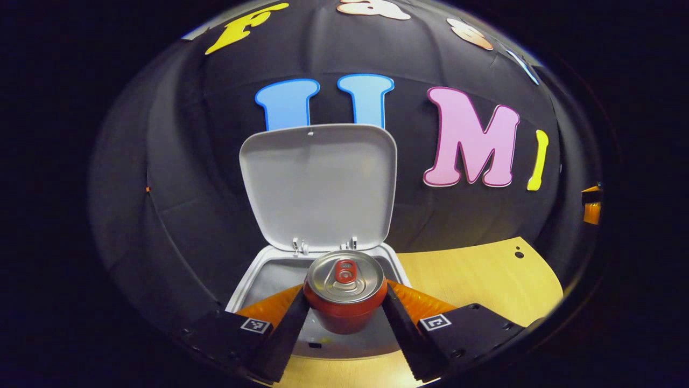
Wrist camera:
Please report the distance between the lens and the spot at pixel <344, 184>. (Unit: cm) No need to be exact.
About 22 cm.
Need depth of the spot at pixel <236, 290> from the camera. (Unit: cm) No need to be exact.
About 16 cm.
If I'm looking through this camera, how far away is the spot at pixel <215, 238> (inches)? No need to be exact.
About 20 in.
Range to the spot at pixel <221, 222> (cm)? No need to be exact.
About 53 cm.
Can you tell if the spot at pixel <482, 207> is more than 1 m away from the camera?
Nope.
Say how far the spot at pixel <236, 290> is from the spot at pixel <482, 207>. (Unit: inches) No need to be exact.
About 27 in.
